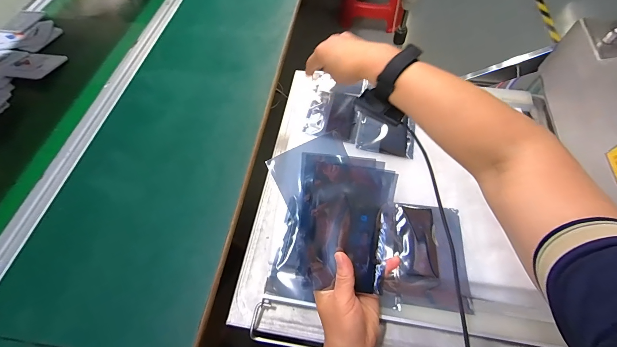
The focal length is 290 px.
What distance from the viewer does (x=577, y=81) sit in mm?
440

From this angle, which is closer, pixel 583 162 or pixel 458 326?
pixel 458 326

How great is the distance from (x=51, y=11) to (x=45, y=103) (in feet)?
2.88

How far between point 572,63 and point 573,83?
0.03m

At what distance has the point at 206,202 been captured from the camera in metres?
0.48

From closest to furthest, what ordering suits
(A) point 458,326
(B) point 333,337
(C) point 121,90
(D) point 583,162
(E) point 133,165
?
(B) point 333,337
(A) point 458,326
(D) point 583,162
(E) point 133,165
(C) point 121,90

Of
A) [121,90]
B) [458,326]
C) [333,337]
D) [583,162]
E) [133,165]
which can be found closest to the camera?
[333,337]

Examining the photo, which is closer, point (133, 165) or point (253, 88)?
point (133, 165)

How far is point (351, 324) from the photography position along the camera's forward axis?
1.008 ft

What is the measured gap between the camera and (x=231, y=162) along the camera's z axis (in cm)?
50.2

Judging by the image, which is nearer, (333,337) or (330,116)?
(333,337)

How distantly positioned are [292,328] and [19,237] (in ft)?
1.38

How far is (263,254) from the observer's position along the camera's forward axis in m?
0.44

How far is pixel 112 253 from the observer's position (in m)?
0.43

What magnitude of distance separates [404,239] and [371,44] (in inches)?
10.76

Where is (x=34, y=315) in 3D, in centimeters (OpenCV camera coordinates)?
(-35.0, 18.1, 37.2)

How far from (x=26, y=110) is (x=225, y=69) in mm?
385

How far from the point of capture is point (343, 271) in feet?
1.05

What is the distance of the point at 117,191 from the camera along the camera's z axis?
18.37 inches

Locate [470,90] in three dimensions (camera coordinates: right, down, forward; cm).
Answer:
(18.5, -9.5, 33.5)

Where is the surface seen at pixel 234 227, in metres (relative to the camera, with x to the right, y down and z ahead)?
(-0.111, 0.080, 0.435)

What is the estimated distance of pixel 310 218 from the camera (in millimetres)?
340

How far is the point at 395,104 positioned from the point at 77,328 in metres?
0.51
